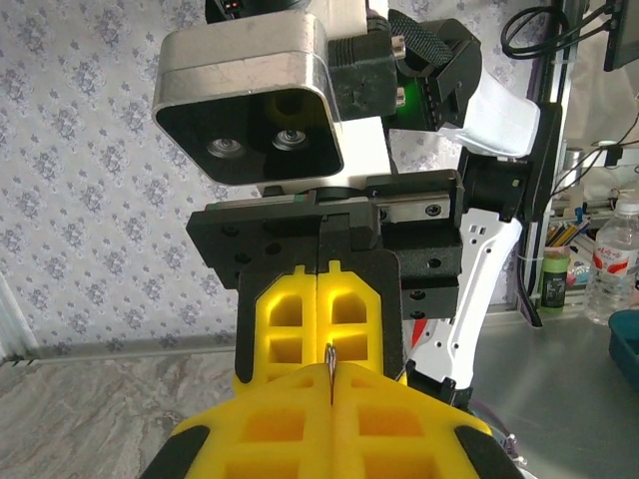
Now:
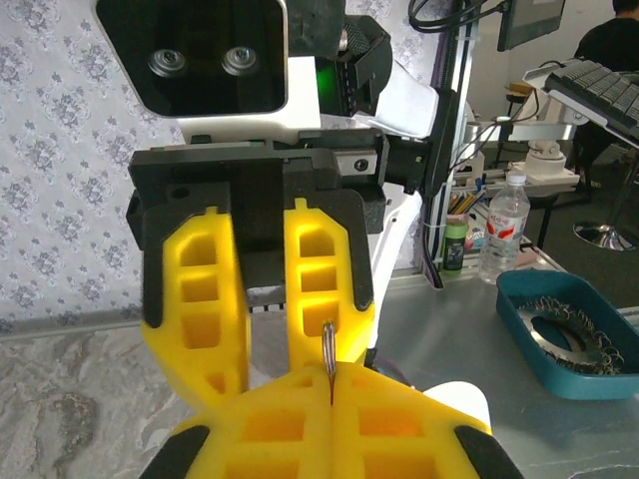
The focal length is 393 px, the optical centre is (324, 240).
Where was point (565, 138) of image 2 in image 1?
out of view
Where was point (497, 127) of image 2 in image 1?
[603, 151]
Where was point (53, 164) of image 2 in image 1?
[164, 200]
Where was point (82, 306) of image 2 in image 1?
[180, 330]
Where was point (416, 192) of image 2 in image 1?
[514, 219]
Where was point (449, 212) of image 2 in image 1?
[547, 244]
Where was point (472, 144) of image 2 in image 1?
[573, 171]
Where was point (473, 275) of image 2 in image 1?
[578, 314]
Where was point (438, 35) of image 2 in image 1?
[532, 61]
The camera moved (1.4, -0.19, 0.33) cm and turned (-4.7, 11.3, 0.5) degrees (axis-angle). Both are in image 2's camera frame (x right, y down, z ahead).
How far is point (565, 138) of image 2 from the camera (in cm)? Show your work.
In image 1: out of view, so can't triangulate
Estimated depth: about 70.5 cm
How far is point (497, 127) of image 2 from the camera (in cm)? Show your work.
In image 1: (603, 151)
Lens distortion: small
Without the rotation = (603, 151) rotated by (4.7, -11.3, -0.5) degrees = (503, 126)
Disparity in x = 503 - 497 = 6 px, too small to triangulate
Estimated depth: about 67.3 cm
